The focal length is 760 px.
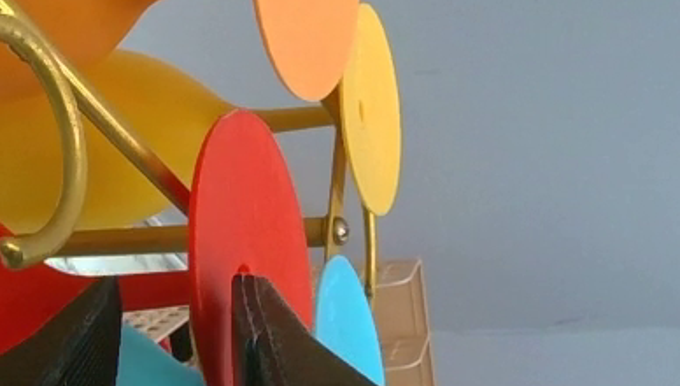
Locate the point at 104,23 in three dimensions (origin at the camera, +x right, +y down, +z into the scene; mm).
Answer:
(-75, -54, 232)

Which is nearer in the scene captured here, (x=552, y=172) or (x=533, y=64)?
(x=533, y=64)

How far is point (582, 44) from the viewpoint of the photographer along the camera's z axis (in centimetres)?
57.1

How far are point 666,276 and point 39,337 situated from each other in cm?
86.6

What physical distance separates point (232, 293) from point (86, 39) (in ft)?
0.436

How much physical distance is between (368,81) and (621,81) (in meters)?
0.374

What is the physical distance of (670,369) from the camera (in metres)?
0.973

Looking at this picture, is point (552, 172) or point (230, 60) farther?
point (552, 172)

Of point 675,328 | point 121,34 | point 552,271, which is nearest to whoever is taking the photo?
point 121,34

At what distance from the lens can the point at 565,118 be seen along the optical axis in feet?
2.122

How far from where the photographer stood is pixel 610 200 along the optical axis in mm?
748

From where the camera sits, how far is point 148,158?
5.40 inches

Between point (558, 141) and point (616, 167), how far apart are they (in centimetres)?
6.6

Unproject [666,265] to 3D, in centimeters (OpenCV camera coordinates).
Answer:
(33.2, 7.5, 85.1)

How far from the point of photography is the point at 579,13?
0.547 m

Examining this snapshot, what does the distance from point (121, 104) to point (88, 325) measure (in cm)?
17.1

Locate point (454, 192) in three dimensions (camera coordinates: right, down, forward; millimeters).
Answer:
(105, -1, 753)

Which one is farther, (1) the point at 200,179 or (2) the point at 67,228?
(1) the point at 200,179

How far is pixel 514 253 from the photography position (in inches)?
33.66

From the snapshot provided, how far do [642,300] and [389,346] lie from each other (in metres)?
0.322

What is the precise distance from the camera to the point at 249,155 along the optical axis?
15.9 cm

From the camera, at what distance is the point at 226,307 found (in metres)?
0.137

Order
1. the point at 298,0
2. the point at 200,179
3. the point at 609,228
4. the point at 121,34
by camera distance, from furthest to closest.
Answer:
the point at 609,228, the point at 121,34, the point at 298,0, the point at 200,179
